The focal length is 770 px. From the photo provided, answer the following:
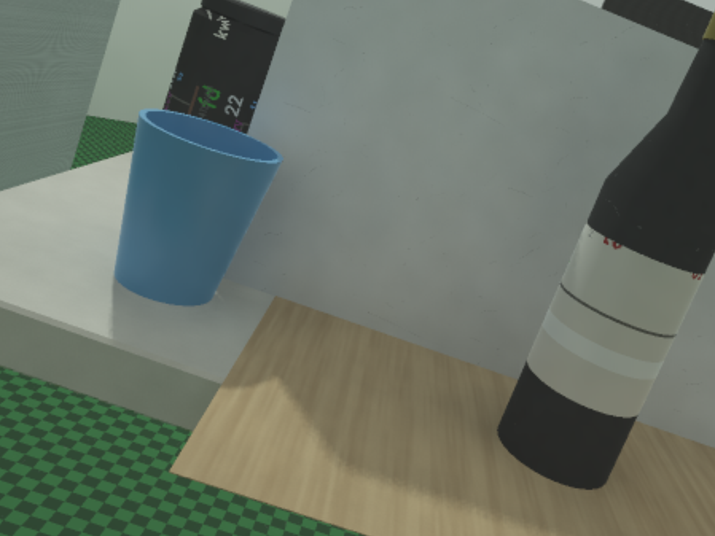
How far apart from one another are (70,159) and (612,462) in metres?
1.954

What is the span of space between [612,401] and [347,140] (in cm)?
20.1

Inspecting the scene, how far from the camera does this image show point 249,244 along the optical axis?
17.91 inches

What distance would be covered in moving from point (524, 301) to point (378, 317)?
8.8 centimetres

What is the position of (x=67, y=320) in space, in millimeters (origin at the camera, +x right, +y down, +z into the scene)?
(-124, 22, 354)

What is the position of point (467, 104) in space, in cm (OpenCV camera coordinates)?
(6.1, -9.2, 42.3)

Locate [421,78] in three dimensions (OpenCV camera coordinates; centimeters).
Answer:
(3.5, -10.5, 42.1)

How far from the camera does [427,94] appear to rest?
42.4 centimetres

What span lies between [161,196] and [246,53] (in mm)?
254

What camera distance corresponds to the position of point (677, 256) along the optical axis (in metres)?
0.326

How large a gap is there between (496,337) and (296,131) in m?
0.169

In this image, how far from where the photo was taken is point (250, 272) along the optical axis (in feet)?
1.508

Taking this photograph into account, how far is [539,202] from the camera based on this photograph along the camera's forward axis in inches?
17.16

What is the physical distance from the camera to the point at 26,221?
1.450 feet

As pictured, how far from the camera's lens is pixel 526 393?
0.369 m

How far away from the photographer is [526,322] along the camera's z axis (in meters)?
0.457

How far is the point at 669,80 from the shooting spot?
0.411m
